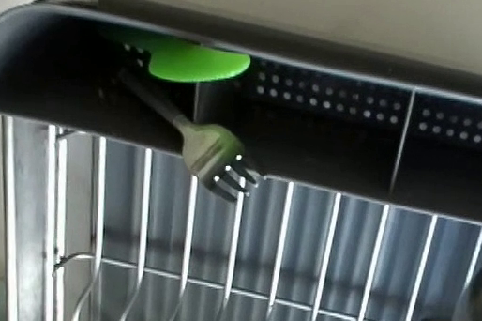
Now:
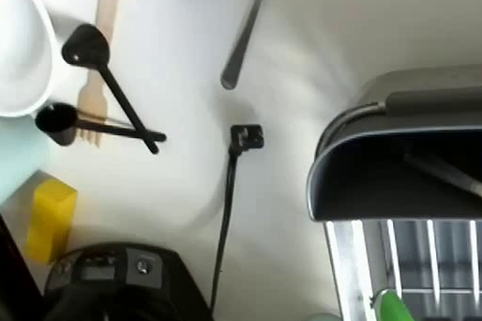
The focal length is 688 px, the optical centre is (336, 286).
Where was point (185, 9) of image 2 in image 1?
out of view
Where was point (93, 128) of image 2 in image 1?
out of view
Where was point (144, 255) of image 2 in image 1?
out of view
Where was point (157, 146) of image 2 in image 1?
out of view
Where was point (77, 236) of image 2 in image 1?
out of view
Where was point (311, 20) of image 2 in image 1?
out of view
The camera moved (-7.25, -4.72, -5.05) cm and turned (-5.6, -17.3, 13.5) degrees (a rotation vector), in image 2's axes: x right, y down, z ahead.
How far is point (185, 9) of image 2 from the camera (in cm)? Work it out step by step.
In image 1: out of view, so can't triangulate
Depth ≈ 51.8 cm
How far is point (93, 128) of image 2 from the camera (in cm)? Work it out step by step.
In image 1: out of view, so can't triangulate
Depth ≈ 59.1 cm
